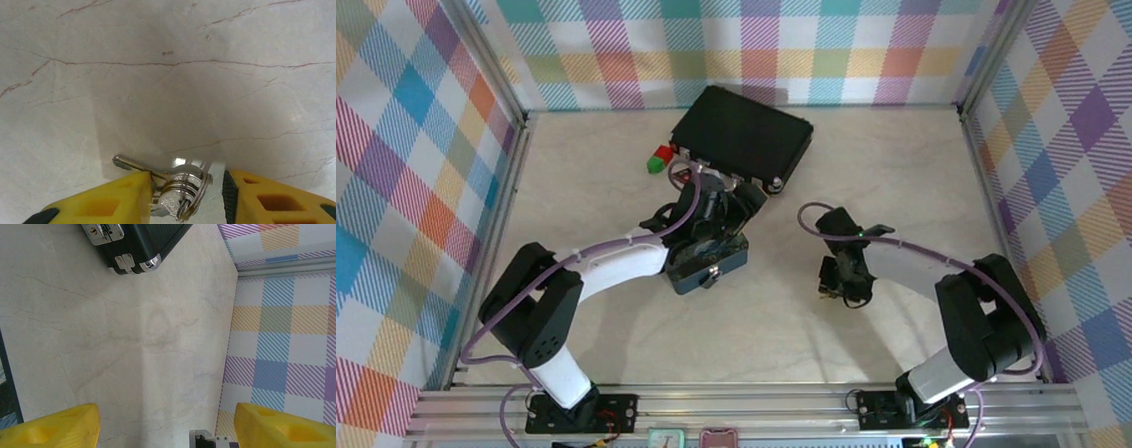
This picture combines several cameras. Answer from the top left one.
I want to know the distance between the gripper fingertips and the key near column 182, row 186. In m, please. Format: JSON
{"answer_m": 0.003}
